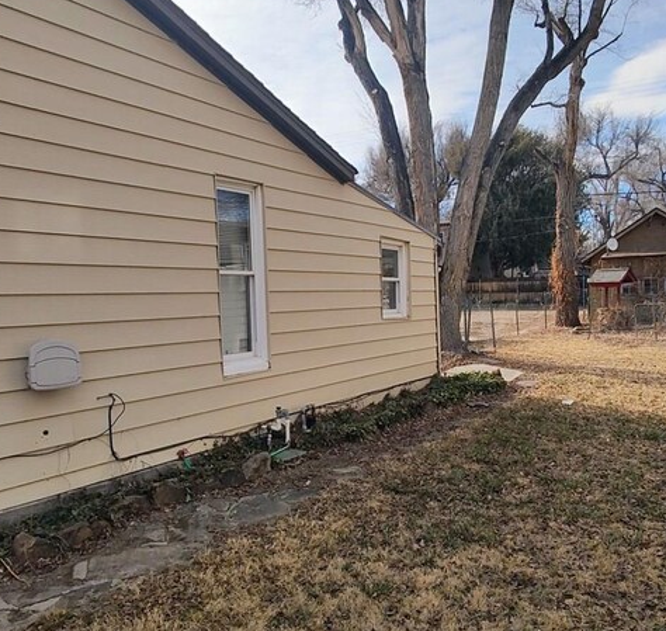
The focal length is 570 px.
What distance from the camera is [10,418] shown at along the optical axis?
3.45 metres

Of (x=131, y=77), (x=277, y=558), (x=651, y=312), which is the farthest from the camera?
(x=651, y=312)

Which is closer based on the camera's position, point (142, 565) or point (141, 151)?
point (142, 565)

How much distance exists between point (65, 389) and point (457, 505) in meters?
2.81

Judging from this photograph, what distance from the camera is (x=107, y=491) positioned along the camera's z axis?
13.0 feet

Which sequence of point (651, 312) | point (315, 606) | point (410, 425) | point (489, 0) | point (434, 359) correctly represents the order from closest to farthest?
point (315, 606) < point (410, 425) < point (434, 359) < point (489, 0) < point (651, 312)

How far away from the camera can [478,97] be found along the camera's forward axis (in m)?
11.6

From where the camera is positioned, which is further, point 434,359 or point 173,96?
point 434,359

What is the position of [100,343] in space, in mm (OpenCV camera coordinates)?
(-1607, 190, 3938)

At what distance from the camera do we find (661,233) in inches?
868

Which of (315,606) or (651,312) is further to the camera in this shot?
(651,312)

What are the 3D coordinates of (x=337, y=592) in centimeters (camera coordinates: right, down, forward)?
(3, 140, 292)

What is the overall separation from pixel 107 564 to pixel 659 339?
15.5m

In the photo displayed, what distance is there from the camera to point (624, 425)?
6.42m

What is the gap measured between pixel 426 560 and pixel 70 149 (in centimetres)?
342

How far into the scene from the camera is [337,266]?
6.29 m

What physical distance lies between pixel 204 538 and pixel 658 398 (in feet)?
22.4

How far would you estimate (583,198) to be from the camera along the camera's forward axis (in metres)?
36.5

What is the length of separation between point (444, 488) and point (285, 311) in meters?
2.20

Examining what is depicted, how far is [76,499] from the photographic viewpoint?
376cm

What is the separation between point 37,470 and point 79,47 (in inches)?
110

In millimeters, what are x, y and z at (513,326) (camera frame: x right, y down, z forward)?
(6687, 395, 20927)

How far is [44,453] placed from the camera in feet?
11.9
